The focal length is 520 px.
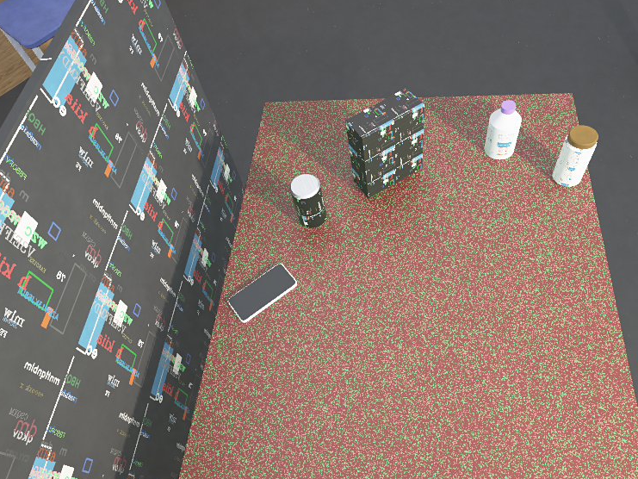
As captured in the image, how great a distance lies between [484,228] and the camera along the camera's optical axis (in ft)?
3.66

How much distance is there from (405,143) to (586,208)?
1.351ft

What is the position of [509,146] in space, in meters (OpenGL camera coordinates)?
(0.433, 0.212, -1.172)

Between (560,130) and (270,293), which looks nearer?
(270,293)

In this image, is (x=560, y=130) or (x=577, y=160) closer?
(x=577, y=160)

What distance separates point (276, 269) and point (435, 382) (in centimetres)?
40.5

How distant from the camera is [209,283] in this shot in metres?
1.50

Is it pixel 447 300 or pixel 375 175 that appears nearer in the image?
pixel 447 300

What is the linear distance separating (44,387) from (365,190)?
2.441 feet

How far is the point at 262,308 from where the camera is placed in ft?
3.55

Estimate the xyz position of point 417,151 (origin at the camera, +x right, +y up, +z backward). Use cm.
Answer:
(22.2, 19.9, -116.6)

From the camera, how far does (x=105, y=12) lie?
977 millimetres

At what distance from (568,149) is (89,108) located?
36.89 inches

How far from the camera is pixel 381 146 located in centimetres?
108.7

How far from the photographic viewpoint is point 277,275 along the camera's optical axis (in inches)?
44.02

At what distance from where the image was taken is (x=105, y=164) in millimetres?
985

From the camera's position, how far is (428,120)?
1307 millimetres
